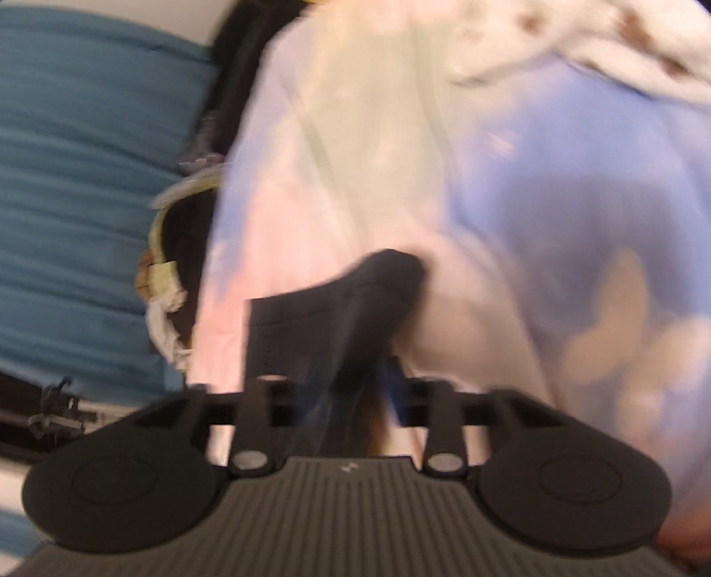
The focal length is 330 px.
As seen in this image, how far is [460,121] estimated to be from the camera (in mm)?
188

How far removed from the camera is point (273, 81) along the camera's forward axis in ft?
1.445

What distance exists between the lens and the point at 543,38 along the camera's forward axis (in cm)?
12.5

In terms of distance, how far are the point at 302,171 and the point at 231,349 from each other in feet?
0.713

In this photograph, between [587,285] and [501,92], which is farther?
[501,92]

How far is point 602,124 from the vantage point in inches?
4.61

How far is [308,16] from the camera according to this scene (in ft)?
1.395

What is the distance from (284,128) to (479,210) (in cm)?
28.3

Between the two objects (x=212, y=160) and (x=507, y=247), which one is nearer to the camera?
(x=507, y=247)

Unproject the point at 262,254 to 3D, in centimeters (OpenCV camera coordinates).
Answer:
(-9.5, -3.5, 35.2)

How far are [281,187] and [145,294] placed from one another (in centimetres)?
111.7

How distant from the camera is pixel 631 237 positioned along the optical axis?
0.107 meters

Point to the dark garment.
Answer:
(329, 311)

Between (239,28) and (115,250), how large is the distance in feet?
3.482

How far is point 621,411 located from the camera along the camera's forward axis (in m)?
0.097

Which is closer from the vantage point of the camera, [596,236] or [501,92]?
[596,236]

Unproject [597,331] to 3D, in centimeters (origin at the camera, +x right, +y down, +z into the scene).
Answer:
(10.7, 1.9, 11.4)

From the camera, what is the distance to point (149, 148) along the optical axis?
3.928ft

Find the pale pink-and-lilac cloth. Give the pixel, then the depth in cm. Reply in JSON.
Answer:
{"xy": [400, 169], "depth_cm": 22.2}
